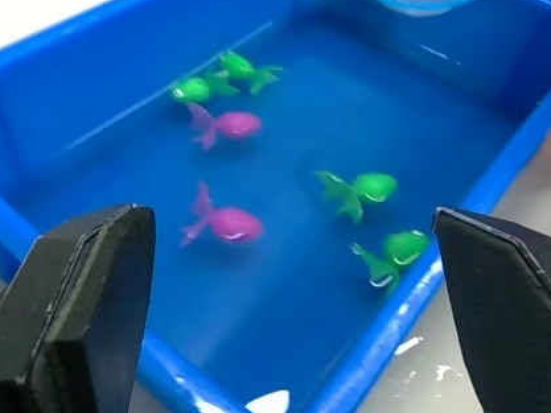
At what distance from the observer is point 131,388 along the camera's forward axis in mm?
75

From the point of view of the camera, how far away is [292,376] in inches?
7.74

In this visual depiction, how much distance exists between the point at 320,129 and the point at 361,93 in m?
0.045

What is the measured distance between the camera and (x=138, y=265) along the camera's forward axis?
82mm

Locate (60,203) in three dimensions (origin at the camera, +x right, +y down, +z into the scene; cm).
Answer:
(-9.7, -0.1, 23.3)

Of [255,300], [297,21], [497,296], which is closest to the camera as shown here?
[497,296]

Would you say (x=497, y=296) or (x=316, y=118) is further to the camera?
(x=316, y=118)

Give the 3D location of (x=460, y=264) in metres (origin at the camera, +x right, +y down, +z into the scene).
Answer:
(0.031, 0.010, 0.087)

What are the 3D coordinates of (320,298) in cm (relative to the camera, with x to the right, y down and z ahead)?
(1.9, 3.9, 21.7)

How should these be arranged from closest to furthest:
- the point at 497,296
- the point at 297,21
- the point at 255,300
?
1. the point at 497,296
2. the point at 255,300
3. the point at 297,21

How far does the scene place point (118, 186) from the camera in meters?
0.241

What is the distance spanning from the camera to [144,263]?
87mm

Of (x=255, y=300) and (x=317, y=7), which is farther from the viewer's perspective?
(x=317, y=7)

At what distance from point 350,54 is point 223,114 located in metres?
0.106

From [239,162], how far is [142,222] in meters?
0.177

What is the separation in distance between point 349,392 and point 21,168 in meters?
0.174

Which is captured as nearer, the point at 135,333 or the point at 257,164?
the point at 135,333

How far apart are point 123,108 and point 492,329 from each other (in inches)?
8.72

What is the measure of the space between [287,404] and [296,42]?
9.02 inches

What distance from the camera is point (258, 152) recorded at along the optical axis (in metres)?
0.267

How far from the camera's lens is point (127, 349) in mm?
74

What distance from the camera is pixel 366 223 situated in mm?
245

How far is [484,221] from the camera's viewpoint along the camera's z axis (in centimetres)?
8.3
